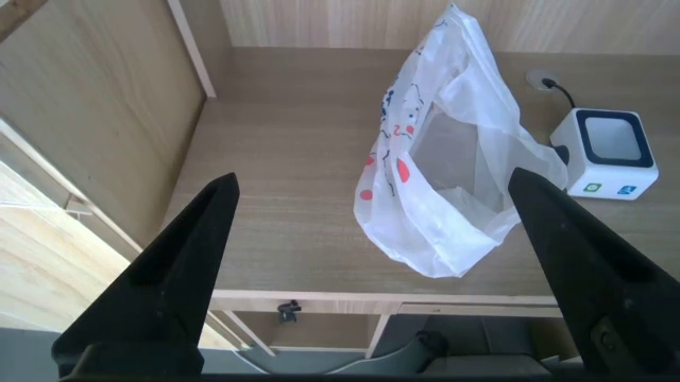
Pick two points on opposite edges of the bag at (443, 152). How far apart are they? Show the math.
Real span ≈ 22.9 cm
Edge pixels: (388, 90), (511, 228)
Apparent span = √((511 − 388)² + (228 − 90)²) = 185 px
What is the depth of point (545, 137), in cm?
54.8
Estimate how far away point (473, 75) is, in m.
0.519
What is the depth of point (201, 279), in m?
0.096
